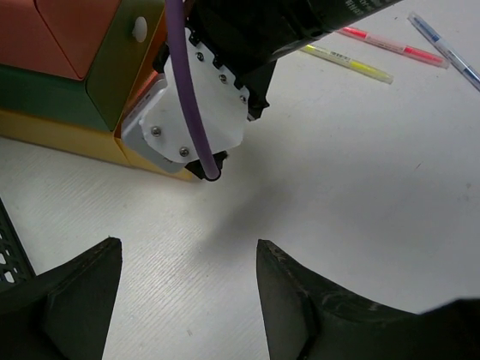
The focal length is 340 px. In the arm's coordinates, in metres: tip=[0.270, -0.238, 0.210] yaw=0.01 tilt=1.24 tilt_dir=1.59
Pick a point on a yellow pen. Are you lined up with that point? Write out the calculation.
Yellow pen: at (361, 68)
Spot straight below the gripper: (205, 295)
Offset right in the image ≈ 0.191 m
Offset up in the image ≈ 0.263 m
Image right, in the arm's axes = (cos(yaw), sin(yaw)) = (cos(0.01), sin(0.01)) = (1.000, 0.010)
Image up, in the arm's axes = (-sin(yaw), cos(yaw)) = (-0.010, 1.000)
Move = offset right × image right + offset up × image up = 0.191 × (1.000, 0.010) + 0.263 × (-0.010, 1.000) = (0.188, 0.265) m
New position = tip + move = (0.270, -0.238) + (0.188, 0.265) = (0.458, 0.027) m
Length of the move = √(0.188² + 0.265²) = 0.325 m
Lined up (within 0.02 m)? 0.325 ≥ 0.02, so no
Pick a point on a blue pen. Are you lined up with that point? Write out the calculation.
Blue pen: at (441, 45)
Spot straight below the gripper: (205, 295)
Offset right in the image ≈ 0.289 m
Offset up in the image ≈ 0.291 m
Image right, in the arm's axes = (cos(yaw), sin(yaw)) = (cos(0.01), sin(0.01)) = (1.000, 0.010)
Image up, in the arm's axes = (-sin(yaw), cos(yaw)) = (-0.010, 1.000)
Move = offset right × image right + offset up × image up = 0.289 × (1.000, 0.010) + 0.291 × (-0.010, 1.000) = (0.286, 0.294) m
New position = tip + move = (0.270, -0.238) + (0.286, 0.294) = (0.556, 0.056) m
Length of the move = √(0.286² + 0.294²) = 0.410 m
Lined up (within 0.02 m)? 0.410 ≥ 0.02, so no
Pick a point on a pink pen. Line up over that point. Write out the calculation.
Pink pen: at (420, 55)
Spot straight below the gripper: (205, 295)
Offset right in the image ≈ 0.262 m
Offset up in the image ≈ 0.277 m
Image right, in the arm's axes = (cos(yaw), sin(yaw)) = (cos(0.01), sin(0.01)) = (1.000, 0.010)
Image up, in the arm's axes = (-sin(yaw), cos(yaw)) = (-0.010, 1.000)
Move = offset right × image right + offset up × image up = 0.262 × (1.000, 0.010) + 0.277 × (-0.010, 1.000) = (0.259, 0.280) m
New position = tip + move = (0.270, -0.238) + (0.259, 0.280) = (0.529, 0.042) m
Length of the move = √(0.259² + 0.280²) = 0.381 m
Lined up before the move (within 0.02 m)? 0.381 ≥ 0.02, so no
